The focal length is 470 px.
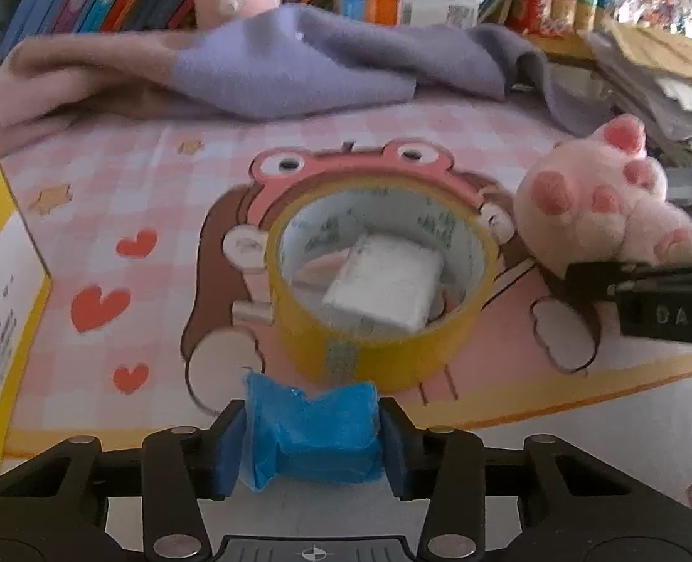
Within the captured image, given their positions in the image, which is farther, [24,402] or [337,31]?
[337,31]

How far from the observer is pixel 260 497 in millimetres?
152

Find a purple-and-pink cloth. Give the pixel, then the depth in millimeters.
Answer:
(290, 63), 326 millimeters

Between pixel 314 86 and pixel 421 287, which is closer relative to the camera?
pixel 421 287

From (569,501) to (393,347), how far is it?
0.310 ft

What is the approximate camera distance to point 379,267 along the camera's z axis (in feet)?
0.65

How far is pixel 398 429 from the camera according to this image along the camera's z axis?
0.11 m

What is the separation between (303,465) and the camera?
12.7cm

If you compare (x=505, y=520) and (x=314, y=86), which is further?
(x=314, y=86)

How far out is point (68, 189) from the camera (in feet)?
0.93

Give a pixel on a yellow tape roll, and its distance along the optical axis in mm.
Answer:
(377,278), 195 mm

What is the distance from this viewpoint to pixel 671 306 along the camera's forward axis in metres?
0.13

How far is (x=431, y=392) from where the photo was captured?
7.37 inches

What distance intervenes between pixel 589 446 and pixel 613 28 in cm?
39.6

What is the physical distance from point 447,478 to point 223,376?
130 mm

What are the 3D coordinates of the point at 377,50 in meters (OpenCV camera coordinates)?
(0.029, -0.192, 0.356)

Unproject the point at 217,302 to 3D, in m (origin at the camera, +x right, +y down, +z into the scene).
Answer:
(-0.061, 0.010, 0.217)

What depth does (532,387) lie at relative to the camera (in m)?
0.19

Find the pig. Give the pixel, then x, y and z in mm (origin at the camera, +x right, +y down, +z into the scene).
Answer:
(603, 201), at (116, -36, 186)

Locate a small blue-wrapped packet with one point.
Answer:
(315, 443)
